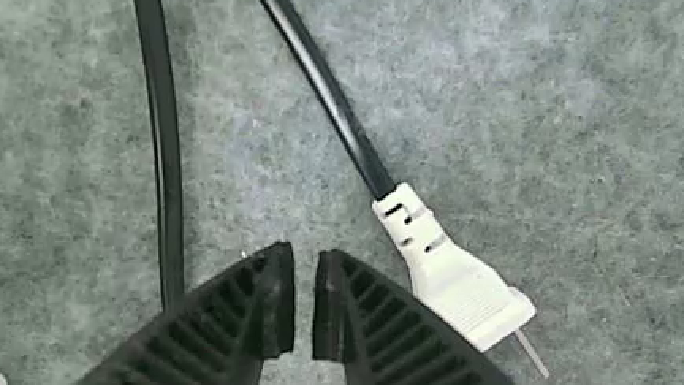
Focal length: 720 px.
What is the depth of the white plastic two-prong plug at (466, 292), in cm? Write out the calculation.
Actual span ≈ 5.3 cm
Endpoints: (373, 204), (545, 366)
Span in the image = √((545 − 373)² + (366 − 204)²) = 236 px
Distance = focal length × actual span / span in the image = 720 × 5.3 / 236 = 16.2 cm
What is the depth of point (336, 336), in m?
0.118
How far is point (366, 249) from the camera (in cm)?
16.1
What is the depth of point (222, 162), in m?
0.155
